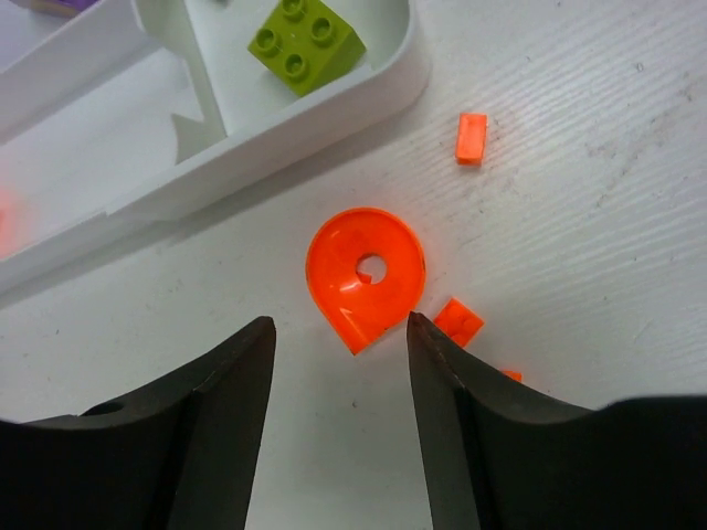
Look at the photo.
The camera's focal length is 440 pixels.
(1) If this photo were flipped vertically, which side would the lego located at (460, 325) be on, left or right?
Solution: right
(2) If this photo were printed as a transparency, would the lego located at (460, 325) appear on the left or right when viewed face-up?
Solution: right
